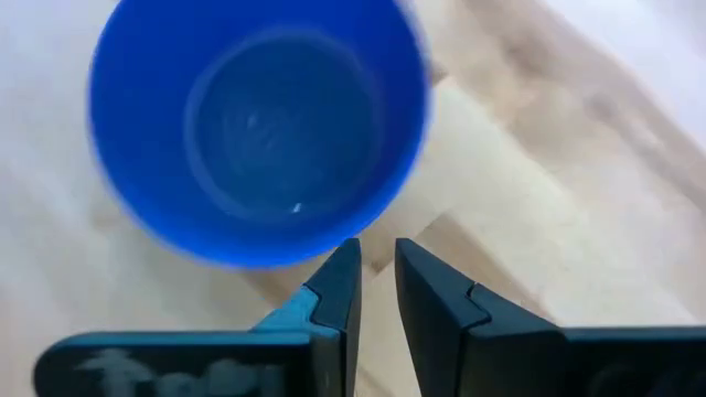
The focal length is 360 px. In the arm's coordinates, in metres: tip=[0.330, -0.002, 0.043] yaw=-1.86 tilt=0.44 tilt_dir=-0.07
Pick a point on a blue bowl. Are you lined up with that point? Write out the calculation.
Blue bowl: at (258, 95)
Where the gripper would land: (386, 246)
Error right in the picture ≈ -0.057 m
Error up in the picture ≈ 0.068 m
Picture right, in the arm's axes = (cos(yaw), sin(yaw)) = (cos(-1.86), sin(-1.86)) = (-0.285, -0.958)
Picture up, in the arm's axes = (-sin(yaw), cos(yaw)) = (0.958, -0.285)
Move = error right × picture right + error up × picture up = -0.057 × (-0.285, -0.958) + 0.068 × (0.958, -0.285) = (0.081, 0.035) m
Goal = tip + move = (0.330, -0.002) + (0.081, 0.035) = (0.411, 0.033) m
Distance to move = √(0.081² + 0.035²) = 0.088 m
Lined up (within 0.02 m)? 0.088 ≥ 0.02, so no
